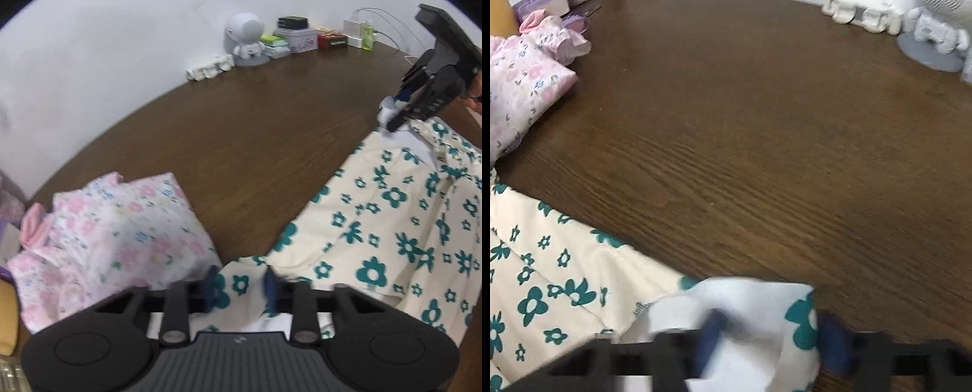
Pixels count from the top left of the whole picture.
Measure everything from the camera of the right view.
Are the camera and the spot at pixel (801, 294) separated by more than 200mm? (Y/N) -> N
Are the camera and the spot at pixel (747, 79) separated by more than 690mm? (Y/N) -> N
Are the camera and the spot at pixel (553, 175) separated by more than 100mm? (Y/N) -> Y
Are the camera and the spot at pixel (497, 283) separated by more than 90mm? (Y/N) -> Y
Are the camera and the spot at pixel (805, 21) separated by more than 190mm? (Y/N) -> Y
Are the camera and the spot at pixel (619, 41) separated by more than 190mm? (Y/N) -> Y
